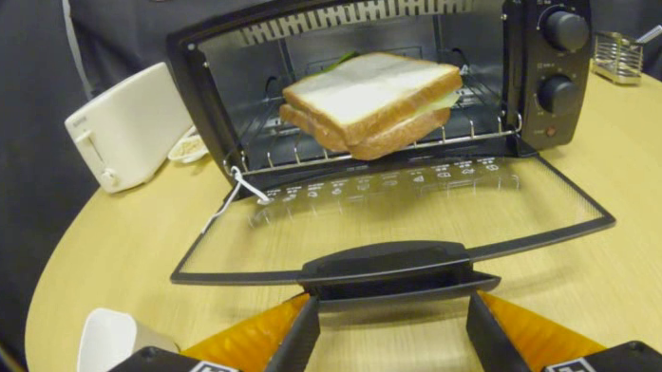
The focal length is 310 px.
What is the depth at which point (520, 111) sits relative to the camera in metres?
0.211

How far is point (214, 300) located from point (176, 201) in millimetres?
189

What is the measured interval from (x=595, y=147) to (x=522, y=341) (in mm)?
281

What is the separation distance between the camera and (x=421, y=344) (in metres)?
0.144

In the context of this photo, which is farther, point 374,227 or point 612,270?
point 374,227

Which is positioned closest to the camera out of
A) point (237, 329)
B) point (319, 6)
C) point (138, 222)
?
point (237, 329)

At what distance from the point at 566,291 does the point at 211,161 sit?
1.396 feet

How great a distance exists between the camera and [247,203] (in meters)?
0.307

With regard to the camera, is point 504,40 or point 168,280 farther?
point 168,280

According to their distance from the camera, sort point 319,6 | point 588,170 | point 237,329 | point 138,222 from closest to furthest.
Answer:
1. point 237,329
2. point 319,6
3. point 588,170
4. point 138,222

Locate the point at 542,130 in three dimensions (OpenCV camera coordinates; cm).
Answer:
(17.7, -5.6, 21.6)

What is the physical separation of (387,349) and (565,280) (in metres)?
0.119

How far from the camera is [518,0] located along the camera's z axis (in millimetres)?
147

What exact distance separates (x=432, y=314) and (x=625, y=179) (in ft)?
0.746

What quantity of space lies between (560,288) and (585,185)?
0.125 metres

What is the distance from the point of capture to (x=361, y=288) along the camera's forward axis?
144 millimetres

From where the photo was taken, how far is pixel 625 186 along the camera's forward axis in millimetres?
181

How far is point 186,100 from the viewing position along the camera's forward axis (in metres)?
0.234

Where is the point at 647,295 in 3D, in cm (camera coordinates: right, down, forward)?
(18.8, 8.1, 10.2)

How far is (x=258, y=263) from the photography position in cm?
23.3

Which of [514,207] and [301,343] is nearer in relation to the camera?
[301,343]

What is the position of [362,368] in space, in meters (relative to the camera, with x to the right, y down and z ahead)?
(0.011, 0.113, 0.141)

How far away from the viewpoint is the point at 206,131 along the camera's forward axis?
0.837 feet
